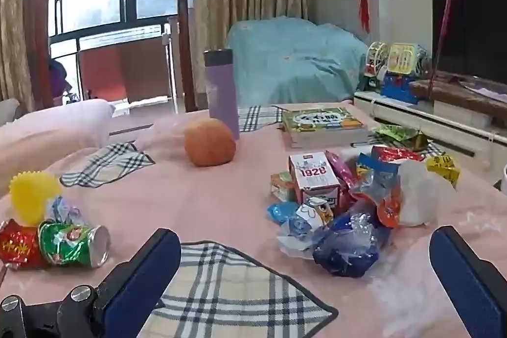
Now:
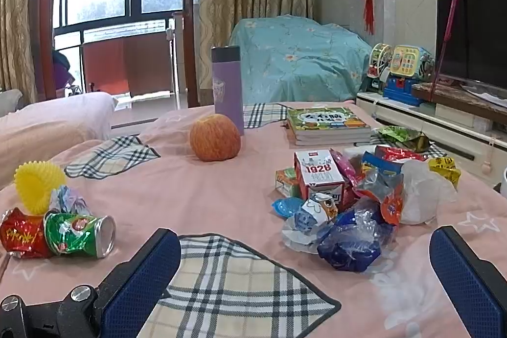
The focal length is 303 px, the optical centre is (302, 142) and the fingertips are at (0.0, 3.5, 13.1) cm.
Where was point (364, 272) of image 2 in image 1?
[361, 277]
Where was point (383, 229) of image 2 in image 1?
[381, 232]
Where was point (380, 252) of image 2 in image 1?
[378, 256]
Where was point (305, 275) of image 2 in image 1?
[301, 281]
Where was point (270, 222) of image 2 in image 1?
[266, 227]
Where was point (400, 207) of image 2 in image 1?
[398, 209]
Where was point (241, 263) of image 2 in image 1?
[236, 271]
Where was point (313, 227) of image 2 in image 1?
[308, 232]
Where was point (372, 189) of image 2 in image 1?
[369, 191]
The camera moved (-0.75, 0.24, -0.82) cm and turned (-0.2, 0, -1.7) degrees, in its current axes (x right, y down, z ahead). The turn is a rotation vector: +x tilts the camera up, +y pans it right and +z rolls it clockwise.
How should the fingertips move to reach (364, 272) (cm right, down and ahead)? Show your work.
Same point in image 1: (361, 277)
Lens distortion: too large to triangulate
Depth by eye ≈ 27.5 cm
Right of the camera ≈ 6.1 cm
Down from the camera ≈ 12.8 cm
Offset = (right, down, depth) − fingertips = (6.1, 12.8, 27.5) − (0.0, 3.5, 13.1) = (6.1, 9.3, 14.4) cm
Would the fingertips close on that exact spot? no
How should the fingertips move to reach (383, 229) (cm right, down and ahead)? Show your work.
Same point in image 1: (381, 232)
Lens distortion: small
With the camera's turn undone = (381, 232) rotated by (0.2, 0, 1.7) degrees = (378, 233)
Shift in x = 378 − 383 = -5 px, too small to triangulate
Depth by eye ≈ 29.5 cm
Right of the camera ≈ 8.4 cm
Down from the camera ≈ 8.9 cm
Offset = (right, down, depth) − fingertips = (8.4, 8.9, 29.5) − (0.0, 3.5, 13.1) = (8.4, 5.4, 16.4) cm
Would the fingertips close on that exact spot? no
